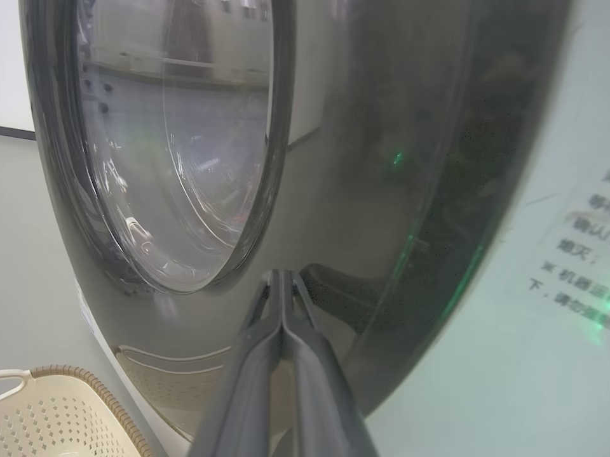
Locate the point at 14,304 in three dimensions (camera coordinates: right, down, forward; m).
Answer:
(-0.546, 0.145, 0.514)

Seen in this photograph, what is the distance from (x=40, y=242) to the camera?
0.676 m

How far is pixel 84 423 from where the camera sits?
323mm

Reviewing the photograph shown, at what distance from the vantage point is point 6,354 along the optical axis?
43.2 cm

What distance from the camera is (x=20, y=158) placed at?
39.81 inches

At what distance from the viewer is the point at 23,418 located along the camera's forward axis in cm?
31.1

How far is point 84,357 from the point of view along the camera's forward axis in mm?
469

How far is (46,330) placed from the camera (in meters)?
0.493

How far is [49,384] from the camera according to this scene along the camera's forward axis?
0.308m

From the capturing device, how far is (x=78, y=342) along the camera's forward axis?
0.489 metres
